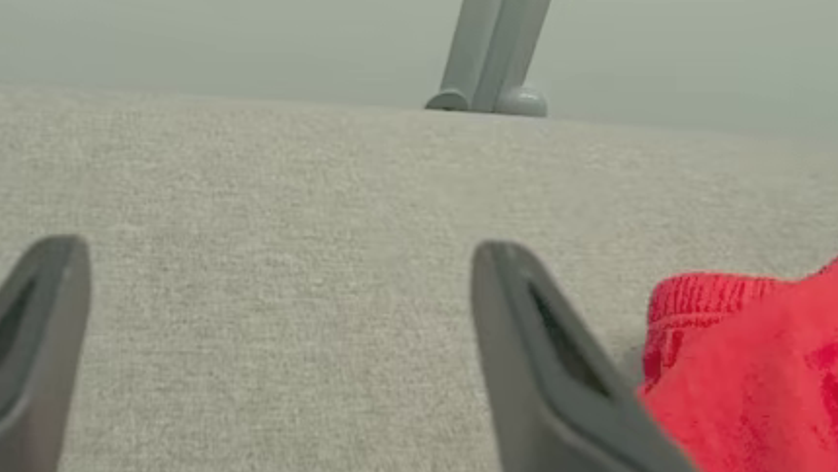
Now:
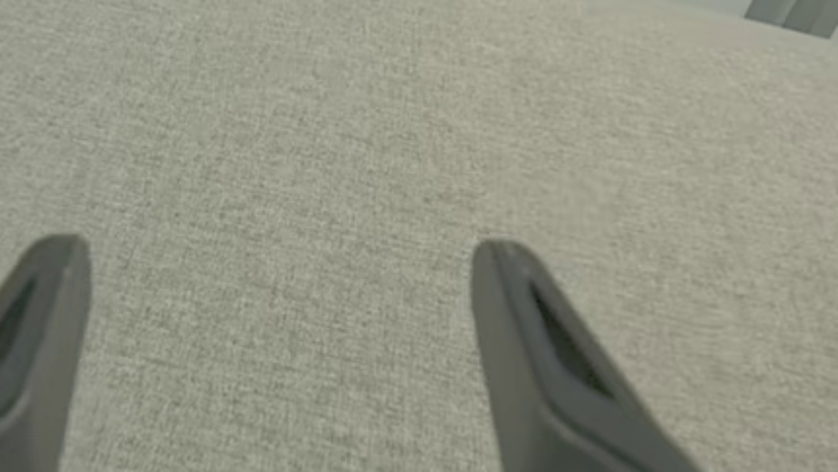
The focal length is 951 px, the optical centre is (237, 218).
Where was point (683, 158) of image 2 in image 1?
[328, 319]
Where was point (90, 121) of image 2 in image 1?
out of view
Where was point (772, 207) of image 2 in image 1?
[419, 356]
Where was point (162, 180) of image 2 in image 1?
out of view
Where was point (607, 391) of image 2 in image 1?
on the gripper
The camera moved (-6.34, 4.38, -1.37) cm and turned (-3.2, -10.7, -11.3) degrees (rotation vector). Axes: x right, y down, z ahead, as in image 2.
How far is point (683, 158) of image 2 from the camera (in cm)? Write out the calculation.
Match in image 1: (328, 319)
Lens distortion: small
Without the rotation = (328, 319) rotated by (3.2, 10.7, 11.3) degrees = (493, 302)
Disparity in x = 493 - 683 = -190 px
Pixels from centre = 493 - 237 = 256 px
Depth = (focal length · move right - pixels from centre · move ahead) / disparity = (951 · (-6.34) - 256 · (-1.37)) / (-190) = (-6029.34 - (-350.72)) / (-190) = -5678.62 / (-190) = 29.9 cm
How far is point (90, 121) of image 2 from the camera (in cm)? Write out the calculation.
Match in image 1: out of view, so can't triangulate
Depth by eye ≈ 26.4 cm
